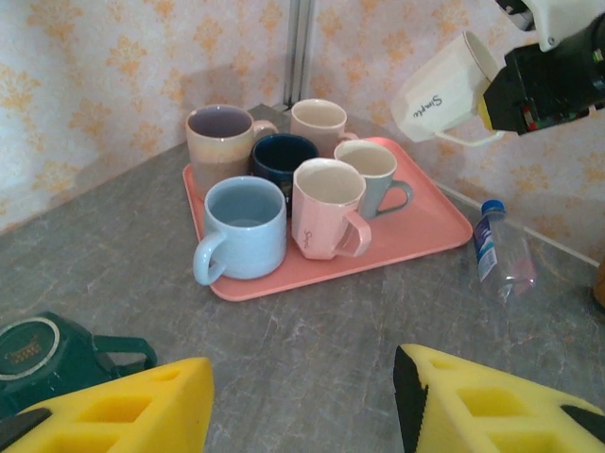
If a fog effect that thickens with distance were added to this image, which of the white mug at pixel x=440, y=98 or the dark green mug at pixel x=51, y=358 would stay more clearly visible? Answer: The dark green mug.
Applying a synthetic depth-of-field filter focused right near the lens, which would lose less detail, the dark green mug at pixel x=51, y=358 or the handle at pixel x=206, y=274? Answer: The dark green mug.
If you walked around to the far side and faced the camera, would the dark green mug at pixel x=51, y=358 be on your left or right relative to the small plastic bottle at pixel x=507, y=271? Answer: Right.
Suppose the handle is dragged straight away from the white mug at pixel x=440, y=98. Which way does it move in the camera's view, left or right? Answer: Left.
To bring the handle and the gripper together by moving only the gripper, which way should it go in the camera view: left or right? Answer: Left.
